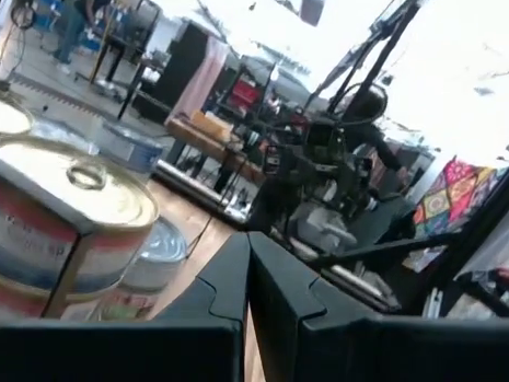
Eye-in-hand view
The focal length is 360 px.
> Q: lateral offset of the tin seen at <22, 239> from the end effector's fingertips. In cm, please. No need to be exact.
Left: 9 centimeters.
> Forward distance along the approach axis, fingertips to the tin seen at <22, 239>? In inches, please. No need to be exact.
~1 inch.
